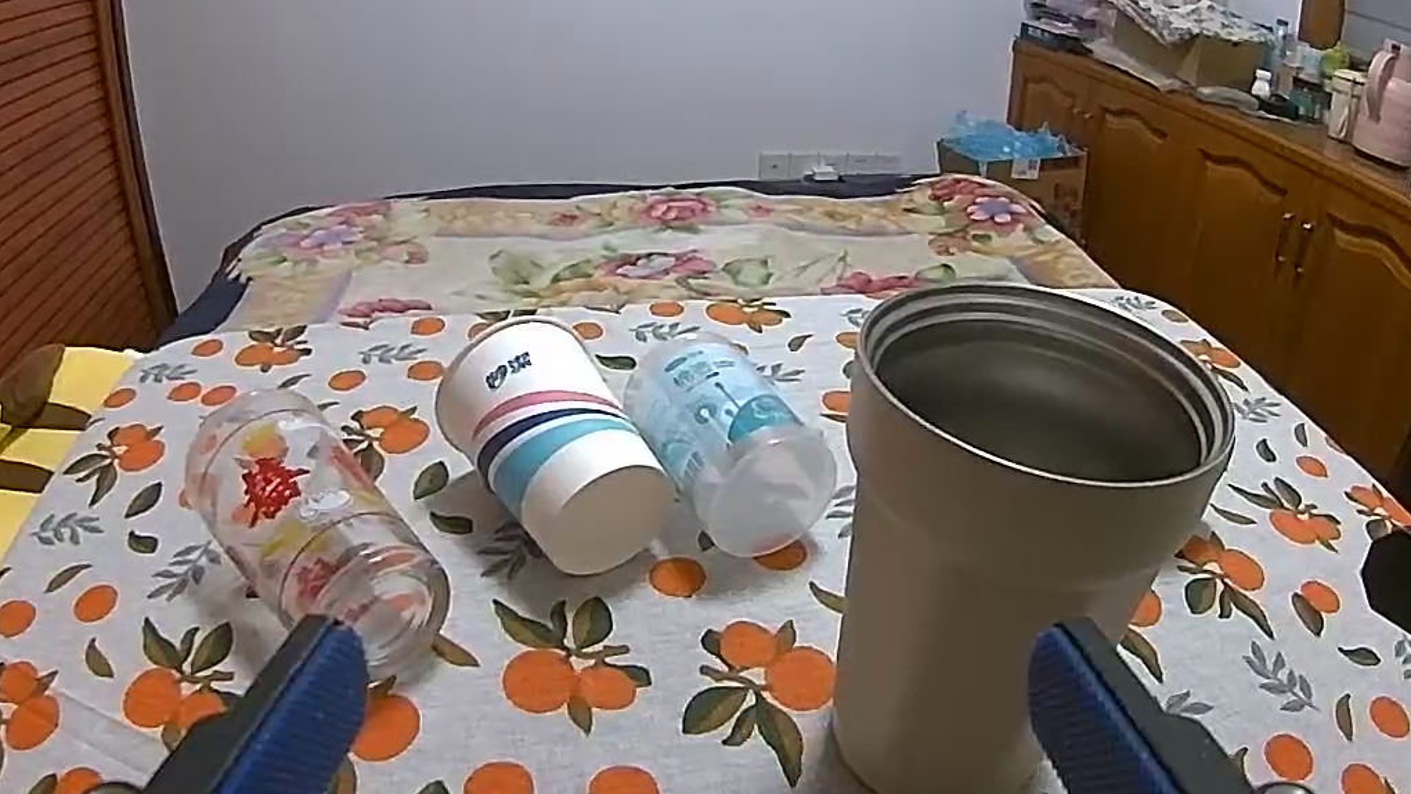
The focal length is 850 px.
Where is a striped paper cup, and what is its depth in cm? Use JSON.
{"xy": [549, 446], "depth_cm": 29.2}
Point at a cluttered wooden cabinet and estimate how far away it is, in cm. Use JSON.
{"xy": [1331, 217], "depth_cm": 122.8}
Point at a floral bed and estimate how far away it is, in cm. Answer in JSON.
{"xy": [653, 245], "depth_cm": 130.4}
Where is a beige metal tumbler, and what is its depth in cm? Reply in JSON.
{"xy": [999, 549], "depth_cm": 15.8}
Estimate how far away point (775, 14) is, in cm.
211.6
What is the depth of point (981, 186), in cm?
151.6
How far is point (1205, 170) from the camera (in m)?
1.554
